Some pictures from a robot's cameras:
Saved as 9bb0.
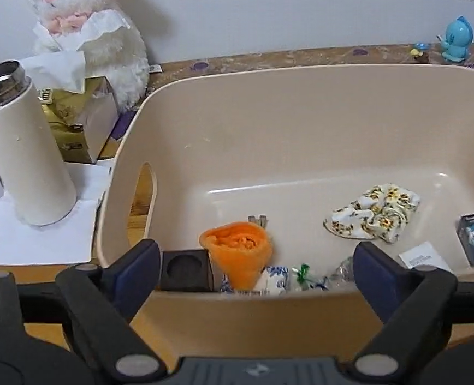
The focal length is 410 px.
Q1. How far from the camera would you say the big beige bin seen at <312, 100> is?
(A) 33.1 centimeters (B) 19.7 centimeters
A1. A

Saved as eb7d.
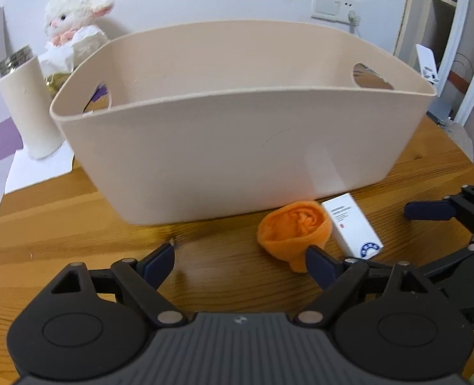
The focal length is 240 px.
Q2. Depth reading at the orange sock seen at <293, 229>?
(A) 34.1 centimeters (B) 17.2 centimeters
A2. B

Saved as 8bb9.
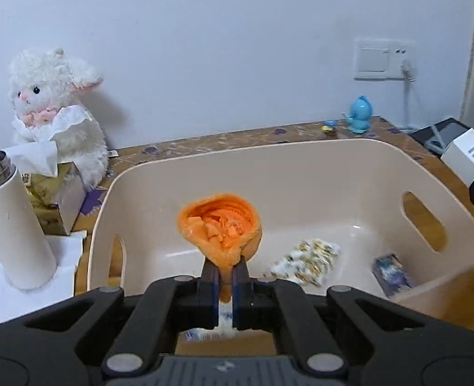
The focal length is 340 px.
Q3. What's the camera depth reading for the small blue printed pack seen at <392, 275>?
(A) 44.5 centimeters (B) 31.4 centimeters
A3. B

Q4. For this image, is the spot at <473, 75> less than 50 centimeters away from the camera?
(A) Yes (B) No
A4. B

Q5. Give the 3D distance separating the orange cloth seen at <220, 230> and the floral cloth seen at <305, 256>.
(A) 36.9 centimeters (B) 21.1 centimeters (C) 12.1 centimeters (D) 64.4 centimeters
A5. B

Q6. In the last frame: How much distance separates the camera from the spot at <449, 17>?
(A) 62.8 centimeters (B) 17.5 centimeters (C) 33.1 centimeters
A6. A

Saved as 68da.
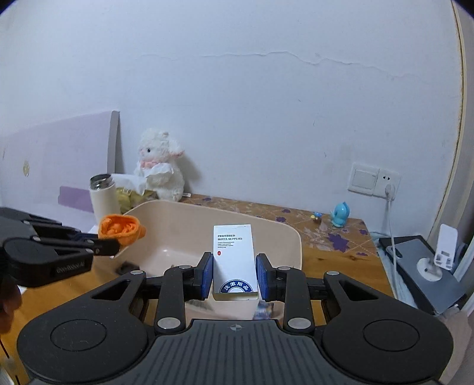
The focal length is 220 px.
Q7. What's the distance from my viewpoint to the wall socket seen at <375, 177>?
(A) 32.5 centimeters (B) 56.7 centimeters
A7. B

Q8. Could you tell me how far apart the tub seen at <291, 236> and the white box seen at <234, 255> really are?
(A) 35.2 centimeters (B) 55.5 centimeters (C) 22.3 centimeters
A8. C

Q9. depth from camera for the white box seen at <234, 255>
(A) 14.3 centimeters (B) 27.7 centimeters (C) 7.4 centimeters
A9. A

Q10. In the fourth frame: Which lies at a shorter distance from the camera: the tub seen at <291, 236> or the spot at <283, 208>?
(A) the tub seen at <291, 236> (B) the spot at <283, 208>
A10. A

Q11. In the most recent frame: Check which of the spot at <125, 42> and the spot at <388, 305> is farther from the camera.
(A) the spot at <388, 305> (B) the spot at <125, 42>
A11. B

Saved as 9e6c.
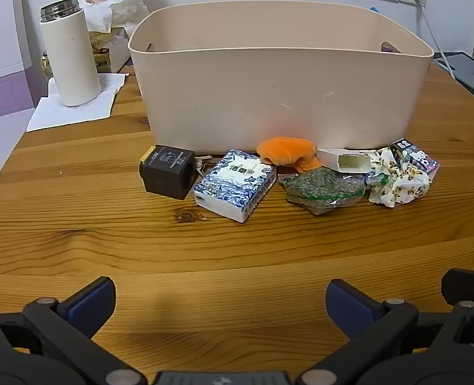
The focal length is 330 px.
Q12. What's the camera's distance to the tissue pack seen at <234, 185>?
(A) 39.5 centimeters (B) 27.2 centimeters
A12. B

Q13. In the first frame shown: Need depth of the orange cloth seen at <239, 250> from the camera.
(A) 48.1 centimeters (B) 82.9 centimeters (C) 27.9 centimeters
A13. C

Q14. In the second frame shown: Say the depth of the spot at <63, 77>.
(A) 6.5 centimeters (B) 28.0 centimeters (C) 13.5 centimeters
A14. B

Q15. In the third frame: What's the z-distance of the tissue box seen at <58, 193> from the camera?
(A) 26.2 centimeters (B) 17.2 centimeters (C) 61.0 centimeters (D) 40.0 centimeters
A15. D

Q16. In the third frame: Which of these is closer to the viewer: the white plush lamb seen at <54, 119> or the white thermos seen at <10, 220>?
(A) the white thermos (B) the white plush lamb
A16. A

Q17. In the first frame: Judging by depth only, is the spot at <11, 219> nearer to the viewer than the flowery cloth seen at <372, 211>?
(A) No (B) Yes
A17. A

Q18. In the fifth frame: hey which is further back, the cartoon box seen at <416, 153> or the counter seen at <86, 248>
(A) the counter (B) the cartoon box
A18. B

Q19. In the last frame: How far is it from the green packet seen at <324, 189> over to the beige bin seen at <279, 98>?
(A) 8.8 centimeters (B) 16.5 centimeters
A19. A

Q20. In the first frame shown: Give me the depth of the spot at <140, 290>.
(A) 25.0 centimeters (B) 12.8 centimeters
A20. B

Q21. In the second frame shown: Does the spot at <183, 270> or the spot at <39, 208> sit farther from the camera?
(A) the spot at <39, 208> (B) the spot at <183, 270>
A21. A

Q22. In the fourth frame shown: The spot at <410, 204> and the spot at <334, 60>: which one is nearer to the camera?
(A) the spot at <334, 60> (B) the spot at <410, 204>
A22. A

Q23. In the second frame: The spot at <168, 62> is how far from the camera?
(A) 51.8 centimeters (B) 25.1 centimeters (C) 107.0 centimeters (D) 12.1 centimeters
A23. B

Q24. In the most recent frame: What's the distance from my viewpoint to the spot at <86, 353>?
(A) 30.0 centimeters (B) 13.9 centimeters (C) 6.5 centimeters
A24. C

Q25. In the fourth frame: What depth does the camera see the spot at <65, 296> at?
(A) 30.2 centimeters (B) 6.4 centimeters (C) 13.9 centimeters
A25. A

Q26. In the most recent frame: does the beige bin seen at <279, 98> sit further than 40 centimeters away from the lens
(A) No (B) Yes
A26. A

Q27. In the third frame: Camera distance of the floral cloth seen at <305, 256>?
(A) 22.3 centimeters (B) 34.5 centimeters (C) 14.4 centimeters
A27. B

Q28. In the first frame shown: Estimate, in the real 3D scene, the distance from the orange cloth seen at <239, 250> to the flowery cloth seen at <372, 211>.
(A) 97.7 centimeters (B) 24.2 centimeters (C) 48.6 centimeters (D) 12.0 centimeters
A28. D

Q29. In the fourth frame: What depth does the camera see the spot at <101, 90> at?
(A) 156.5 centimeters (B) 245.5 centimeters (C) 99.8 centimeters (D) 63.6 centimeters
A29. D

